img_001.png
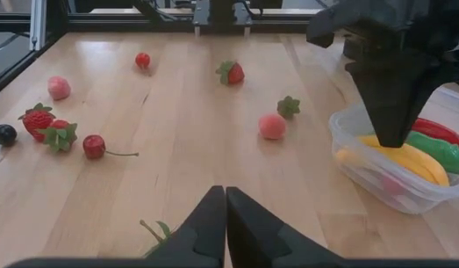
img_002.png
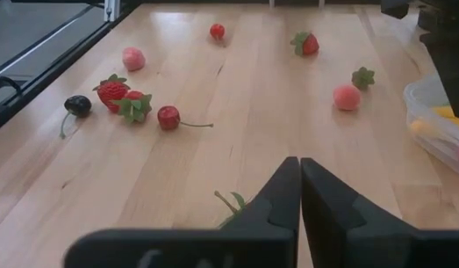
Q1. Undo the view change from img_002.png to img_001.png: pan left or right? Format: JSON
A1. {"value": "left"}

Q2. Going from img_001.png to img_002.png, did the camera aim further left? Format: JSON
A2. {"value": "yes"}

